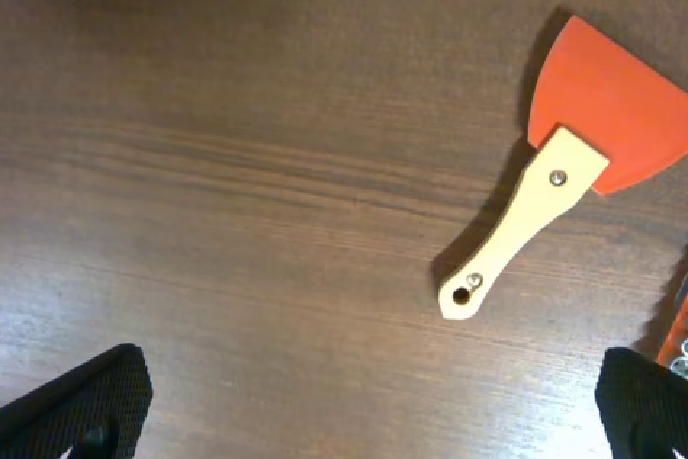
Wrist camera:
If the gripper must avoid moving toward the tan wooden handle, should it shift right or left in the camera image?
left
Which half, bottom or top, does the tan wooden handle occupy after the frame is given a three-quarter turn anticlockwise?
bottom
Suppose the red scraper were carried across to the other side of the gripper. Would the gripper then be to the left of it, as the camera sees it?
no
